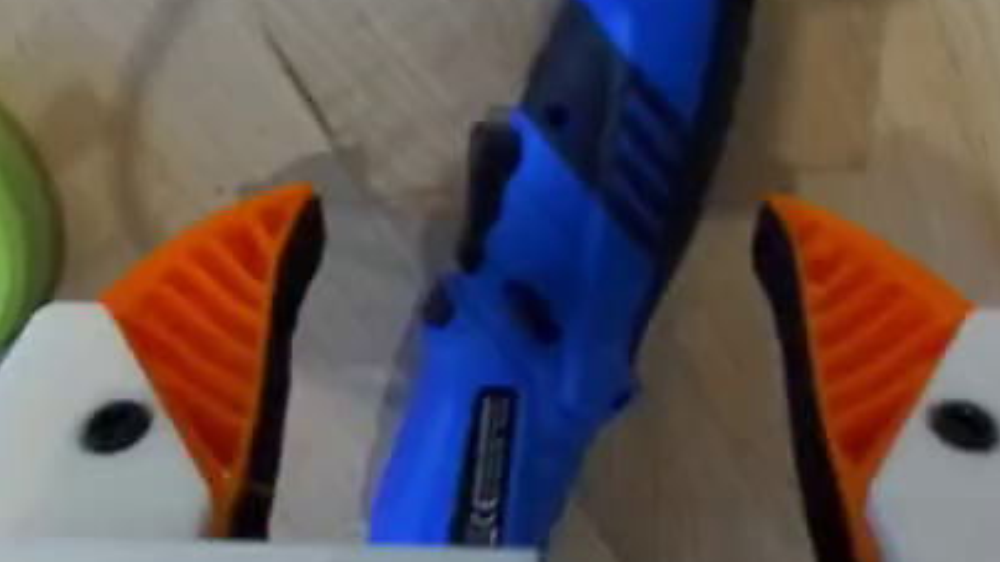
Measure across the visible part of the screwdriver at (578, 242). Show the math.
Real span: about 4.8 cm
Edge pixels: (468, 206), (672, 274)
Span in the image = sqrt((672 - 468)^2 + (274 - 206)^2) = 215 px
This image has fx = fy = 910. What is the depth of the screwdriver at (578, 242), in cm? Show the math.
Distance = focal length * real span / span in the image = 910 * 4.8 / 215 = 20.3 cm
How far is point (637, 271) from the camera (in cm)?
19.9
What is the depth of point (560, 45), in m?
0.19
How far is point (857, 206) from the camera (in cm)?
23.1
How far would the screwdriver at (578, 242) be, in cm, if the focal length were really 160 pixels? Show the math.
Distance = focal length * real span / span in the image = 160 * 4.8 / 215 = 3.6 cm
